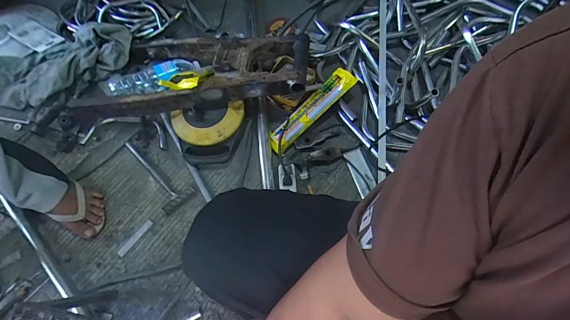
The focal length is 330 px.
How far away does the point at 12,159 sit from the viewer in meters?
0.770

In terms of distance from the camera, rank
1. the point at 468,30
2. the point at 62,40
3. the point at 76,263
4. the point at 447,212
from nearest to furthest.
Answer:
1. the point at 447,212
2. the point at 76,263
3. the point at 468,30
4. the point at 62,40

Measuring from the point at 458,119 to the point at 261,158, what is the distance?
2.433ft

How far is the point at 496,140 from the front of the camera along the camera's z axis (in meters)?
0.170

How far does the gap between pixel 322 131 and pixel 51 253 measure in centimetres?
75.9

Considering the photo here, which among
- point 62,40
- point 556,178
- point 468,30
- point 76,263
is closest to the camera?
point 556,178

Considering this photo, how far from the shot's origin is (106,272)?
0.835 meters

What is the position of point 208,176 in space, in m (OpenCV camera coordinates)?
(-0.210, 0.044, 0.912)

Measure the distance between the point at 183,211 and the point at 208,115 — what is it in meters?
0.268

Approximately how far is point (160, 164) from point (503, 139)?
89.2cm

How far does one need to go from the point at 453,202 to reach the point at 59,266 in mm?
946

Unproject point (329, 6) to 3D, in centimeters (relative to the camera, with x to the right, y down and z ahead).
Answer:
(14.9, -50.8, 107.1)

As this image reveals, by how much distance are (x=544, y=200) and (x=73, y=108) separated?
39.53 inches

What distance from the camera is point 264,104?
0.974 metres

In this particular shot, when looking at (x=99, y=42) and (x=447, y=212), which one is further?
(x=99, y=42)

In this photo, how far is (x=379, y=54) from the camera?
964 millimetres

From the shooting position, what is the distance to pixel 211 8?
1.106 m

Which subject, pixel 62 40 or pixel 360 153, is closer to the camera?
pixel 360 153

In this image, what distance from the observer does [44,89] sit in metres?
0.926

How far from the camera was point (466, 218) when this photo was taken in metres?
0.200

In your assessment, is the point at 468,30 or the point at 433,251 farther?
the point at 468,30

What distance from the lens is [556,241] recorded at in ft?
0.509

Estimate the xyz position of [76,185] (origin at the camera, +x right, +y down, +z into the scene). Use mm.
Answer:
(-549, 66, 888)
